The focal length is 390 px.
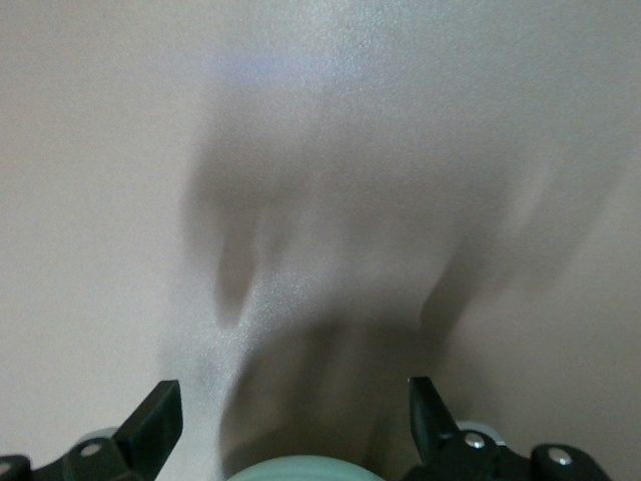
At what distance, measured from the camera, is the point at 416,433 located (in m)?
0.139

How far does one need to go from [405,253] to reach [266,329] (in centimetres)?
7.1

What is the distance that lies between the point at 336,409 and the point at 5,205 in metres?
0.177

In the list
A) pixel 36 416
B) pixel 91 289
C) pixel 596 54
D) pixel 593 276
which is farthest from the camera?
pixel 36 416

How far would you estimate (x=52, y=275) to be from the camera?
179 millimetres

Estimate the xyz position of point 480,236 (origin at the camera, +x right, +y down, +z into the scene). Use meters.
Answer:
(0.064, -0.002, 0.156)

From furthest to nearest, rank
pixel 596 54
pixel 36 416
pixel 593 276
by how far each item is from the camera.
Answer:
pixel 36 416
pixel 593 276
pixel 596 54

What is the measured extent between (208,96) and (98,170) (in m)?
0.058

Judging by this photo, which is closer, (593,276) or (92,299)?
(593,276)

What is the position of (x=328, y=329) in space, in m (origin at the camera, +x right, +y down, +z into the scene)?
(0.002, 0.039, 0.175)

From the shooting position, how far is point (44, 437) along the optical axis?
209mm

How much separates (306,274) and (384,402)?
0.073 meters

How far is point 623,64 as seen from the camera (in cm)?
13.4

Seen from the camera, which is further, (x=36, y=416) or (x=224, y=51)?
(x=36, y=416)

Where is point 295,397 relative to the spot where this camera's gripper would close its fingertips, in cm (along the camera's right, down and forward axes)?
(-0.2, 1.5, 2.3)

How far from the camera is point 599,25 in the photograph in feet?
0.431

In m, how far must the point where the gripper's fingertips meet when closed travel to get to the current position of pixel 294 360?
0.018

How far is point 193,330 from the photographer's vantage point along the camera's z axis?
0.595ft

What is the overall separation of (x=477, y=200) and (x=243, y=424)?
0.504ft

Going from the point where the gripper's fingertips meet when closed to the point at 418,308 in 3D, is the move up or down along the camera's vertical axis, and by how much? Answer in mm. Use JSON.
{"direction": "up", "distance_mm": 31}

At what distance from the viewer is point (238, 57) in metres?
0.145

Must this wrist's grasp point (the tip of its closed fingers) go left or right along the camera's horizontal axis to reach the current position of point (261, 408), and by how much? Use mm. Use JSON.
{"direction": "left", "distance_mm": 19}

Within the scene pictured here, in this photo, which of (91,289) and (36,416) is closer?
(91,289)

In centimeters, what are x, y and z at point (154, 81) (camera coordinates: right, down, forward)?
(-6.5, -6.2, 15.0)

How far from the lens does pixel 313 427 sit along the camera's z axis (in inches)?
7.53

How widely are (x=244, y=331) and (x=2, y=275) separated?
0.118 metres

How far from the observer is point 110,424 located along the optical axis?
0.202 meters
